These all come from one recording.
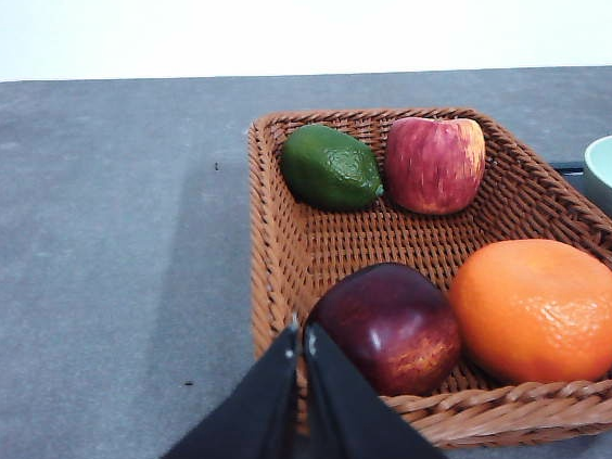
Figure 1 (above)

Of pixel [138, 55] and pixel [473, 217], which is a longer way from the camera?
pixel [138, 55]
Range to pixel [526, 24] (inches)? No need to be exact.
~28 in
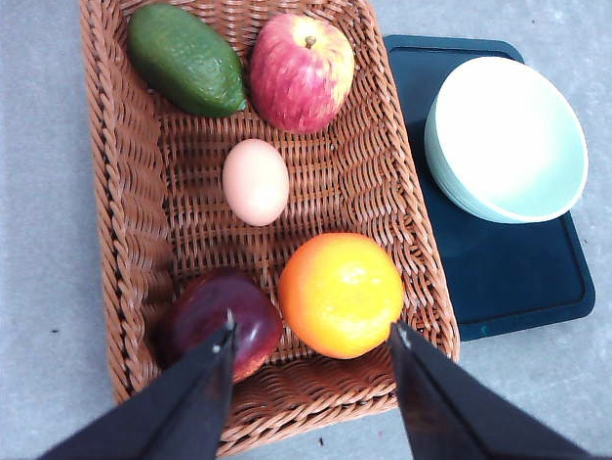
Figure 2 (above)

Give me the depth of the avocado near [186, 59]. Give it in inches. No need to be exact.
~11 in
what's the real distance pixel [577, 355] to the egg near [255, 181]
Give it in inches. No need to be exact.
~12 in
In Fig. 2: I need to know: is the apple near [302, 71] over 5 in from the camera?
yes
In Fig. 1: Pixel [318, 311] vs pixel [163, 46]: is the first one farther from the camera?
no
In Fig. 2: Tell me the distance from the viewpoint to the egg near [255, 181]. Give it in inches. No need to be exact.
~11 in
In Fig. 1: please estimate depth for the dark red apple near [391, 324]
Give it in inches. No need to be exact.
~8 in
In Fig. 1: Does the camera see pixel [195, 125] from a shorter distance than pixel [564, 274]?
no
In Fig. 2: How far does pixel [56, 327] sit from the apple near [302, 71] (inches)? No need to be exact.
~9 in
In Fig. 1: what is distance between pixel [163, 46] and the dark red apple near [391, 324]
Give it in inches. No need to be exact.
~23 in
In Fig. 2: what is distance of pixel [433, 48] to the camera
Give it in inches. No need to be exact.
~16 in
